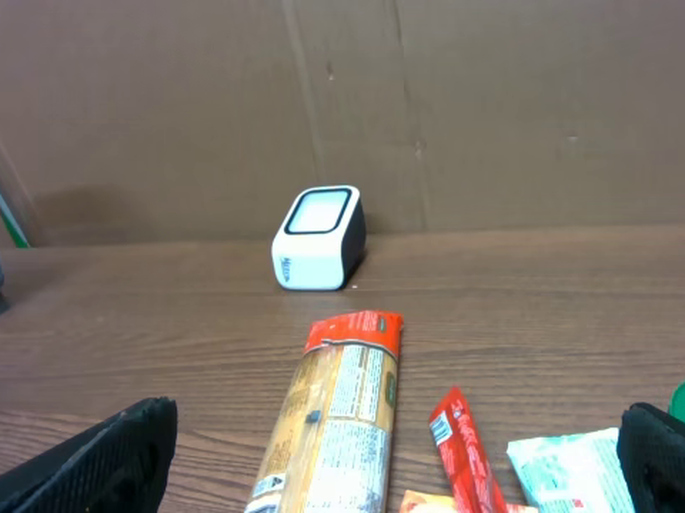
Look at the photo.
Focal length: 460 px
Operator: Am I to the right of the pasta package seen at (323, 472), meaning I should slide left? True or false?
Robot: true
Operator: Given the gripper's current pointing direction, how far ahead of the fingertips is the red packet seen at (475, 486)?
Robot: 101 millimetres
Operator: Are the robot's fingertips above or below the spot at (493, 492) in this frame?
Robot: above
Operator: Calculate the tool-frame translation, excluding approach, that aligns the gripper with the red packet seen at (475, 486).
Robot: right: 40 millimetres, then down: 144 millimetres
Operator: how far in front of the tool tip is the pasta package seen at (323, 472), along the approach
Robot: 119 millimetres
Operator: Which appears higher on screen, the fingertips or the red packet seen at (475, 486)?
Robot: the fingertips
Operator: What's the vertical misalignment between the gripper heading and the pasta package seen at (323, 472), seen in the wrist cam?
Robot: down: 155 millimetres
